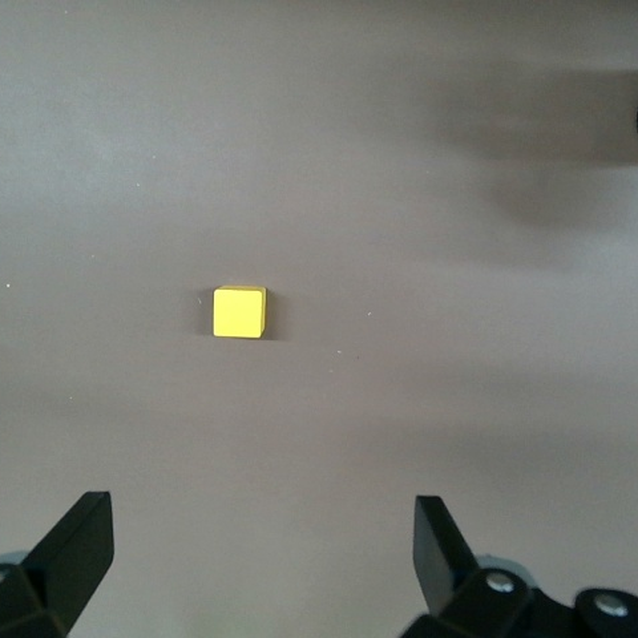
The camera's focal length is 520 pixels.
how much do we shift the wrist sideways to center the fingers on the block at <238, 305> -> left by 0.051 m
After going 0.9 m forward, am I still short of the block at <238, 305>? -> no
how much up/down does the arm need to go, in the gripper's own frame, to face the block at <238, 305> straight on -> up by 0.033 m
